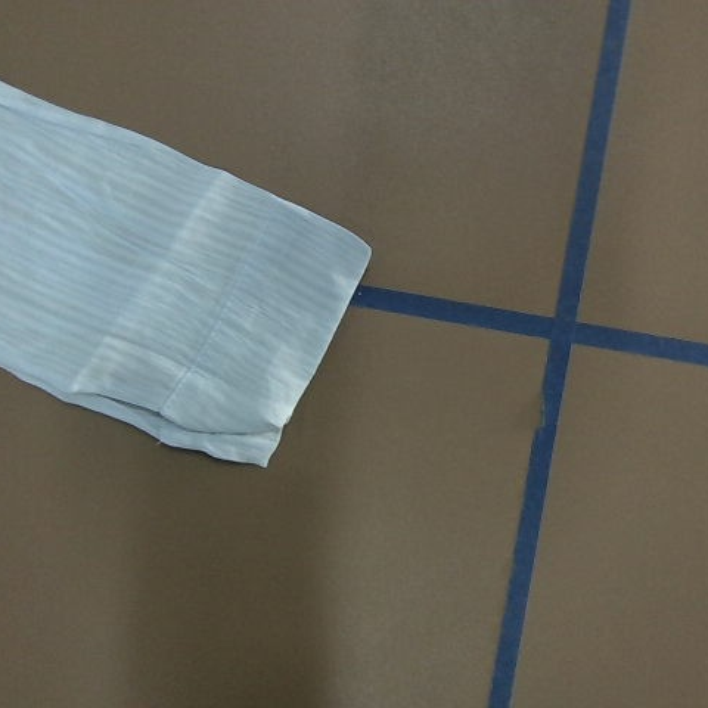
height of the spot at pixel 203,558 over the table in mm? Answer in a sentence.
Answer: Its height is 0 mm.
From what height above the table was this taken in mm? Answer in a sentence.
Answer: The camera is at 309 mm.
